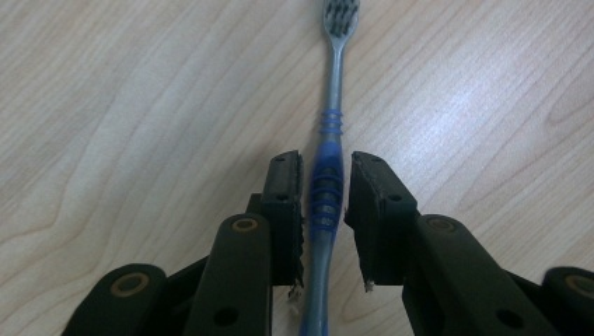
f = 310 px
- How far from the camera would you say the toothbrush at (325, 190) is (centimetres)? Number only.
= 10
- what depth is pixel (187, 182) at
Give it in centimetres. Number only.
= 12
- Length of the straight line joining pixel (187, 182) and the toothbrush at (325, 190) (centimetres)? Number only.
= 6
